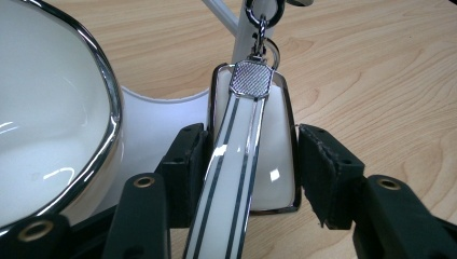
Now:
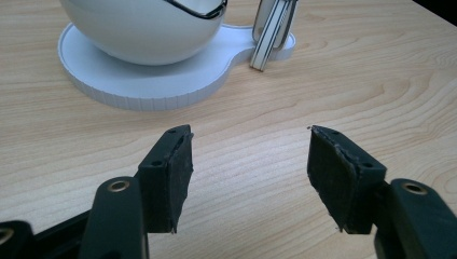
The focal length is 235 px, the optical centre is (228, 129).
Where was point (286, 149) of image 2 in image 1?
out of view
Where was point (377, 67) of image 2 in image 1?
[392, 126]
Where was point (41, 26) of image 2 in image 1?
out of view
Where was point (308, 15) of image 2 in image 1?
[290, 41]
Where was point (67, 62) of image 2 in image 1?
out of view
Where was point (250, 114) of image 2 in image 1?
out of view
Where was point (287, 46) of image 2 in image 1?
hidden
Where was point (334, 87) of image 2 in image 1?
hidden
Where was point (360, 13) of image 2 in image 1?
[361, 23]
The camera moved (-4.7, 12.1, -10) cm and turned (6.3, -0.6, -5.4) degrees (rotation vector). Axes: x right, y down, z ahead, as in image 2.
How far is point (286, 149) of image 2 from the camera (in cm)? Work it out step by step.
In image 1: out of view, so can't triangulate
Depth by eye ≈ 20.5 cm
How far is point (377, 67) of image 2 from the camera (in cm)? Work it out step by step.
In image 1: (392, 126)
Lens distortion: small
Corrected for the turn = (392, 126) rotated by (-6.3, 0.6, 5.4) degrees = (395, 168)
Parallax in y = 168 − 67 = 101 px
Pixels from centre = 168 − 129 = 39 px
Depth = (focal length × move down − pixels from centre × move ahead) / parallax = (235 × 12.1 − 39 × (-10)) / 101 = (2843.5 − (-390)) / 101 = 3233.5 / 101 = 32.0 cm
